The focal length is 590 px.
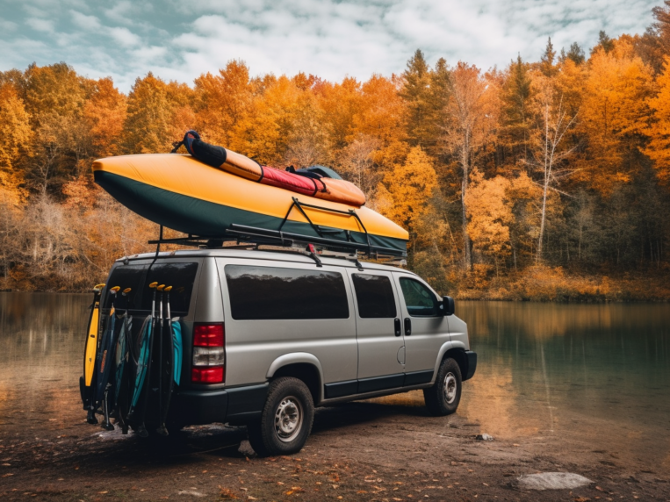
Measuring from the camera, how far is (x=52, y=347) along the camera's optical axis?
15.1 m

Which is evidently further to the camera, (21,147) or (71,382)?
(21,147)

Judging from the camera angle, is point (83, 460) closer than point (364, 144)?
Yes

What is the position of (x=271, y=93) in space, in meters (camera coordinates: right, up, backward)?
(-5.98, 14.89, -55.83)

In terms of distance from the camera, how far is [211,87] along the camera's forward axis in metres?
56.6

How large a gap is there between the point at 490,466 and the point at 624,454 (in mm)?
1696

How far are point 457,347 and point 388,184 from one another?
124 ft

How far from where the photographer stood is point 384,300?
23.7 ft

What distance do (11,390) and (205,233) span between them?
5518 mm

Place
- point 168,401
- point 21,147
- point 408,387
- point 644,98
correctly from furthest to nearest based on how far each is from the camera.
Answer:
point 21,147
point 644,98
point 408,387
point 168,401

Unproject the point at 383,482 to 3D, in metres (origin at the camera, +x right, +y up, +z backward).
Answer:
(0.40, -1.92, -4.95)

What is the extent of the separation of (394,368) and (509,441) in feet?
4.95

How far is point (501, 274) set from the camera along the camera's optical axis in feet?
139

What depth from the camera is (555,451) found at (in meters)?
6.22

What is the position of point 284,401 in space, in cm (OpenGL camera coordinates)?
(-49, -147, -580)

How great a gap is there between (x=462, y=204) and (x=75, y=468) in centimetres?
4268

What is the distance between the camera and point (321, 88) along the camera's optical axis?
7596 cm

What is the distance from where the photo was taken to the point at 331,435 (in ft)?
22.4

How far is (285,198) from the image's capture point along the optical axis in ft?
22.4

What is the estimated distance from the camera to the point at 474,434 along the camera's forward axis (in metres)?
6.93

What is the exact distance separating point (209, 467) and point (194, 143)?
10.8 ft

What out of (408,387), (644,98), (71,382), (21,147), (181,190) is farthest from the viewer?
(21,147)

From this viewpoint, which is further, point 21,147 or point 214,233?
point 21,147
